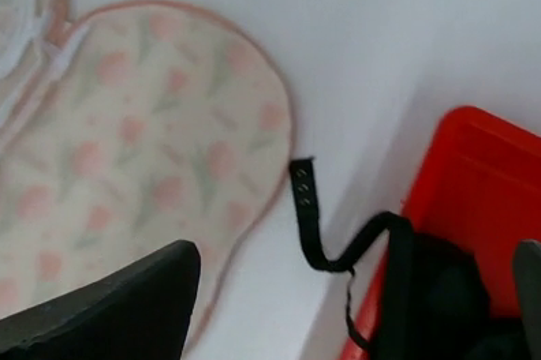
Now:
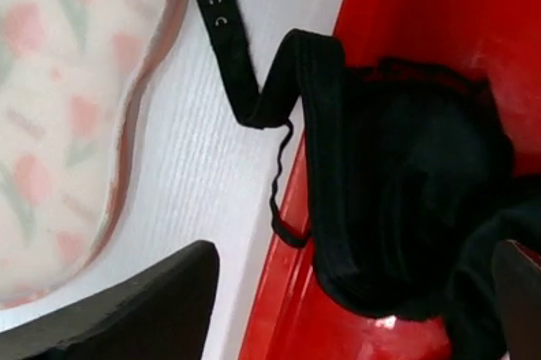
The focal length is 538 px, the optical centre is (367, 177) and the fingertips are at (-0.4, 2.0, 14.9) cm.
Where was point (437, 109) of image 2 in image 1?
[447, 269]
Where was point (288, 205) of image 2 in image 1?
[361, 319]
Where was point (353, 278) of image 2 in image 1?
out of view
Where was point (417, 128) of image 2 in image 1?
[435, 279]
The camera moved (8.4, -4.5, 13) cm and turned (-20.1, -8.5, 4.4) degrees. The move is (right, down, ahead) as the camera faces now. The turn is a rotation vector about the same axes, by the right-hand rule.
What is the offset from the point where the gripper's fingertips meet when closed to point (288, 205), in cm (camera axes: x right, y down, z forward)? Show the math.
Match in image 1: (361, 319)
Lens distortion: small
Corrected for the turn = (361, 319) rotated by (20.1, 8.5, -4.4) degrees = (445, 124)
Disparity in x = 445 − 288 = 157 px
Pixels from centre = 445 − 367 = 78 px
Depth = (focal length × move right − pixels from centre × move ahead) ÷ disparity = (538 × 8.4 − 78 × 13) ÷ 157 = (4519.2 − 1014) ÷ 157 = 3505.2 ÷ 157 = 22.3 cm
Right of the camera = (x − centre x) × depth ÷ focal length = (288 − 367) × 22.3 ÷ 538 = -3.3 cm
Down from the camera = (y − centre y) × depth ÷ focal length = (205 − 177) × 22.3 ÷ 538 = 1.2 cm
From the fingertips = (right, down, depth) − fingertips = (-3.3, 1.2, 22.3) − (-0.4, 2.0, 14.9) = (-2.9, -0.8, 7.4) cm
Would the fingertips close on that exact spot? no
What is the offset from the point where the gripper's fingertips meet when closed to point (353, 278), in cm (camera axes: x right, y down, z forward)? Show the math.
Match in image 1: out of view, so can't triangulate
Depth by eye ≈ 24.3 cm
Right of the camera = (x − centre x) × depth ÷ focal length = (353 − 367) × 24.3 ÷ 538 = -0.6 cm
Down from the camera = (y − centre y) × depth ÷ focal length = (278 − 177) × 24.3 ÷ 538 = 4.6 cm
From the fingertips = (right, down, depth) − fingertips = (-0.6, 4.6, 24.3) − (-0.4, 2.0, 14.9) = (-0.2, 2.6, 9.4) cm
Would the fingertips close on that exact spot? no
